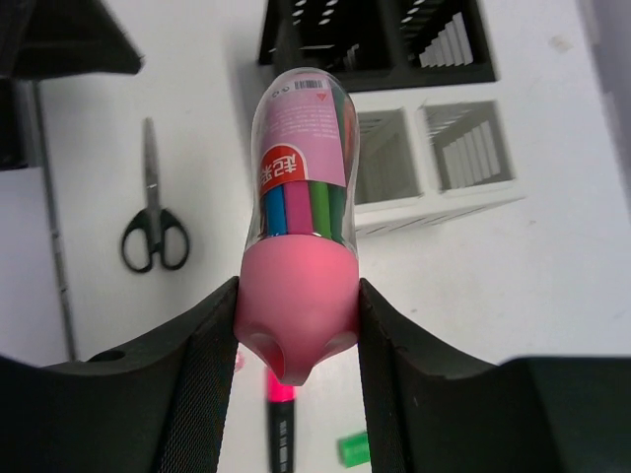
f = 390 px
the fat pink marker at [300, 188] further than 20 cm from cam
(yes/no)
No
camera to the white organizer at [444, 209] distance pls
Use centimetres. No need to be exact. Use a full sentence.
From the viewpoint of this photo, the white organizer at [444, 209] is 31 cm away.
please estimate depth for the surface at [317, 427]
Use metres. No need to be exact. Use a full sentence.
The surface at [317, 427] appears at a camera distance of 0.40 m.
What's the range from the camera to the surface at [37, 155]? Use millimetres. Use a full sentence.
The surface at [37, 155] lies at roughly 363 mm from the camera.
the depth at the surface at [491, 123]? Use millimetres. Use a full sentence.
Looking through the camera, the surface at [491, 123] is about 345 mm away.
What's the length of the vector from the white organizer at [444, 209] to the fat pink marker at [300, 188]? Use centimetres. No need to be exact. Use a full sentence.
The distance of the white organizer at [444, 209] from the fat pink marker at [300, 188] is about 22 cm.
